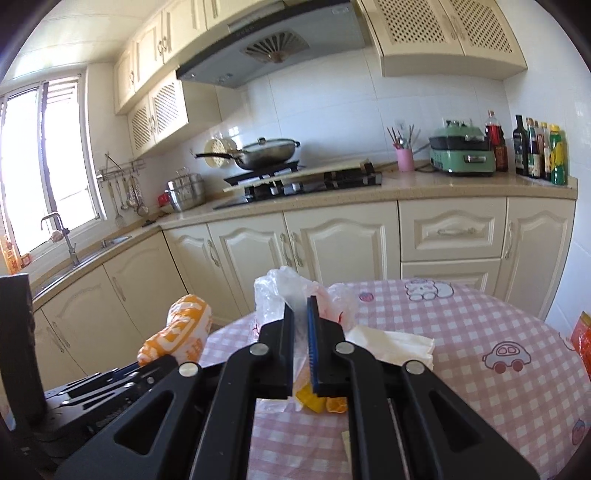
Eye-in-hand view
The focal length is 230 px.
Is the point at (472,185) nearer the camera than the point at (320,232), or is it the reverse?
Answer: The point at (472,185).
Is the point at (340,234) nearer the camera than the point at (150,333), or is it the reverse?
Answer: The point at (340,234).
Is the point at (349,253) nearer the camera than the point at (259,367), or is it the reverse?
Answer: The point at (259,367).
Please report the distance between the lens and the point at (296,157). (Unit: cm)
Answer: Approximately 129.3cm.
Please estimate how far the point at (259,367) lies from the point at (320,232). (Unit: cm)
Answer: Approximately 74.8cm.
Roughly how far is the point at (296,157) from the point at (472,185) in the actual scene? (Unit: cm)
Answer: Approximately 99.5cm.
